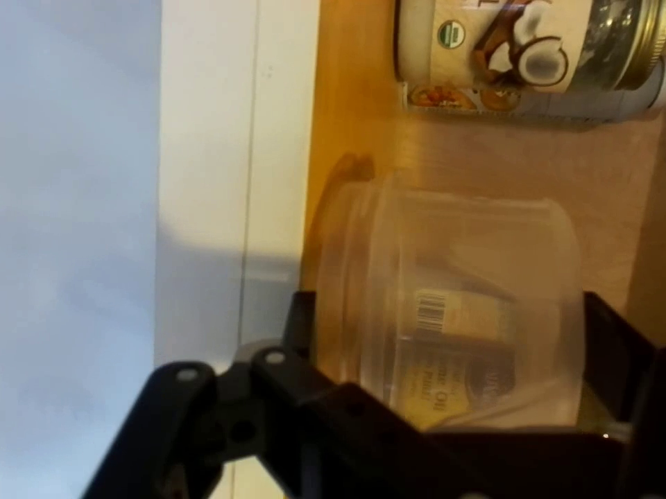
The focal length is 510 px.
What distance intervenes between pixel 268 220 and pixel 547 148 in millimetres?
306

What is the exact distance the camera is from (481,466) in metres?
0.09

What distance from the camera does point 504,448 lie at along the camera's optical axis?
90 mm

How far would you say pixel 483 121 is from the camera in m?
0.40

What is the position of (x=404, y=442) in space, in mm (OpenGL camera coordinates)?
(12, -32, -83)

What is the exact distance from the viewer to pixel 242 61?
0.15m

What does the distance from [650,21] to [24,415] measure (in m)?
0.69

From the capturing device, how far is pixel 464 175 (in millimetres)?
410

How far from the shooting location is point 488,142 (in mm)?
402

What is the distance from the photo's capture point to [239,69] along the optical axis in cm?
15.2

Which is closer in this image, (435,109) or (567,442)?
(567,442)

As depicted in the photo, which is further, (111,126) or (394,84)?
(111,126)

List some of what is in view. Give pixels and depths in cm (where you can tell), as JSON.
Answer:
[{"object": "clear bowl", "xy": [484, 236]}, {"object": "bottle", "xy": [630, 93]}, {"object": "shelf", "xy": [352, 104], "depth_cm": 19.9}, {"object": "coconut jar", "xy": [519, 44], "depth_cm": 26.4}]

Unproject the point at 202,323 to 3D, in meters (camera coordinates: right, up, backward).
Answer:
(-0.044, -0.025, -0.172)

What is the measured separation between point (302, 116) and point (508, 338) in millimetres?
87

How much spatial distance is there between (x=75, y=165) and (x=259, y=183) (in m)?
0.44

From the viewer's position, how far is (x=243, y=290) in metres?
0.17

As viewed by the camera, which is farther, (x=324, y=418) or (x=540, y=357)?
(x=540, y=357)
